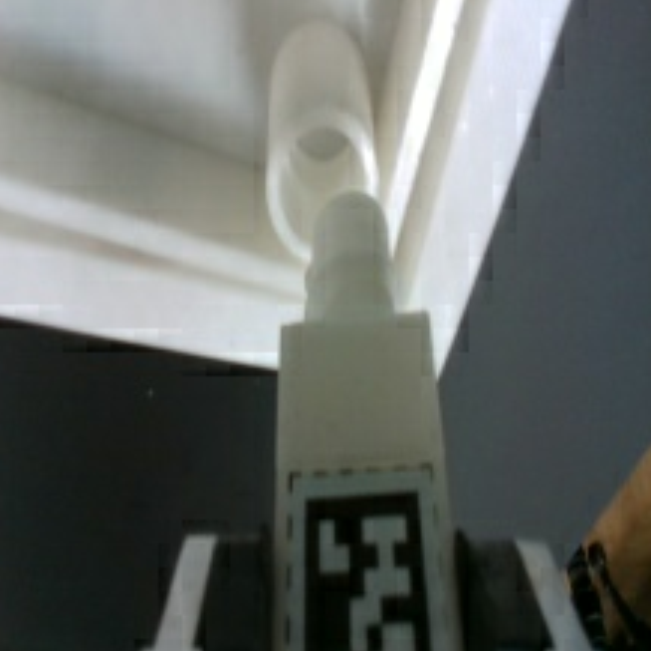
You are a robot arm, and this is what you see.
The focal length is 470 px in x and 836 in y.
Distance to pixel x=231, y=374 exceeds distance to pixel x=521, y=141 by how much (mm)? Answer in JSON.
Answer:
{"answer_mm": 77}
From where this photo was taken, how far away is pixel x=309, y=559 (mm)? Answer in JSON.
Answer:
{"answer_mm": 75}
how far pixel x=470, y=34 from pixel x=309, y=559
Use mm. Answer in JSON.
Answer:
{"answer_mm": 87}
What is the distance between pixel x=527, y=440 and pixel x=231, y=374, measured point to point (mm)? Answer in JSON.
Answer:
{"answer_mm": 150}
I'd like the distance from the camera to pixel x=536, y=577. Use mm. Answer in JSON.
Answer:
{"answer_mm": 72}
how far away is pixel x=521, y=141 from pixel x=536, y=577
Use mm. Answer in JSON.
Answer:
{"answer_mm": 82}
